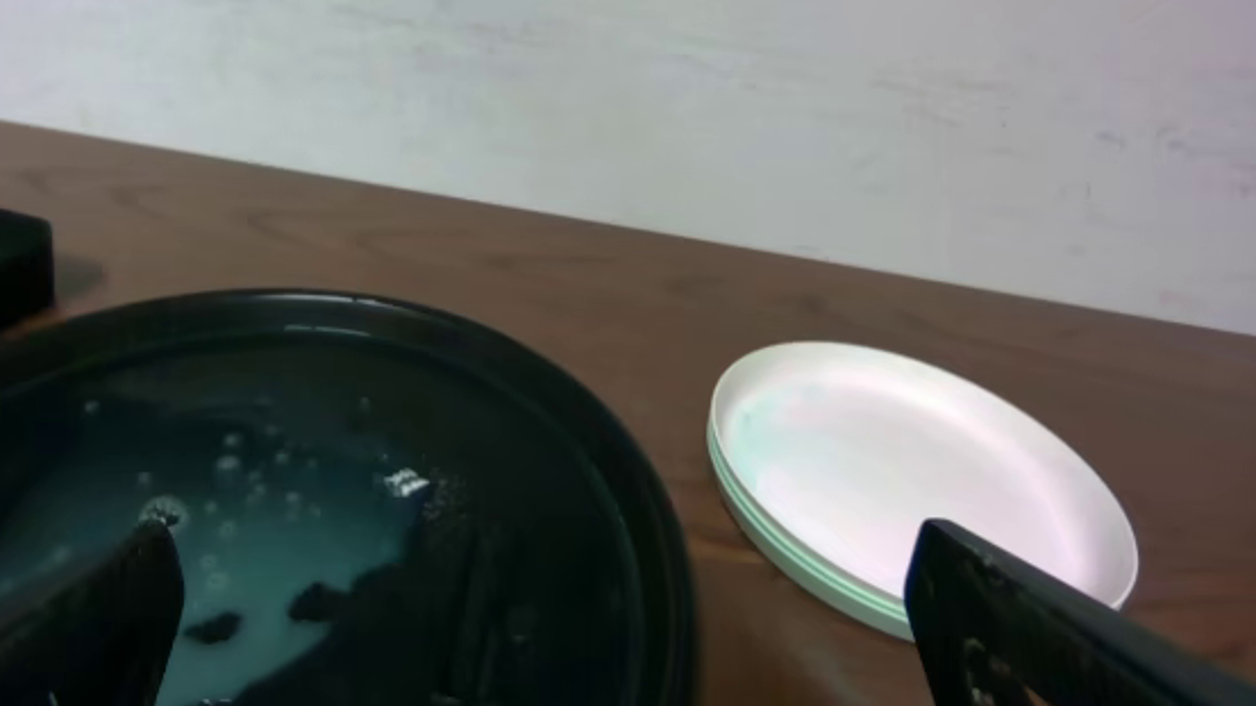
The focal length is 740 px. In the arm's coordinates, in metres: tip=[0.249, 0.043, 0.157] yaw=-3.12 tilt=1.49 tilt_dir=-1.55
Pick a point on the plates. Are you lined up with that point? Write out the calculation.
Plates: pixel (923, 473)
Spot straight below the gripper: below the picture
Error right in the picture: about 0.207 m
Error up in the picture: about 0.221 m
Picture right, in the arm's axes = (cos(yaw), sin(yaw)) = (cos(-3.12), sin(-3.12)) = (-1.000, -0.022)
Picture up, in the arm's axes = (-sin(yaw), cos(yaw)) = (0.022, -1.000)
Move = error right * picture right + error up * picture up = 0.207 * (-1.000, -0.022) + 0.221 * (0.022, -1.000) = (-0.202, -0.226) m
Target = tip + move = (0.249, 0.043) + (-0.202, -0.226) = (0.047, -0.183) m
Length of the move = sqrt((-0.202)^2 + (-0.226)^2) = 0.303 m
Lined up (within 0.02 m)? 0.303 >= 0.02, so no
